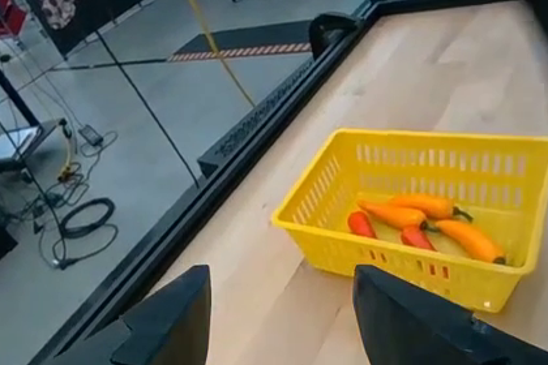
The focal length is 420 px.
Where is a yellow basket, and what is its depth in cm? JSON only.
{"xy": [486, 170], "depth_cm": 28.7}
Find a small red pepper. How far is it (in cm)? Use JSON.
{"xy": [416, 235], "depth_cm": 29.7}
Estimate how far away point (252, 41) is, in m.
3.135
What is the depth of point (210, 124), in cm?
241.9
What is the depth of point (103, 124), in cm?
298.4
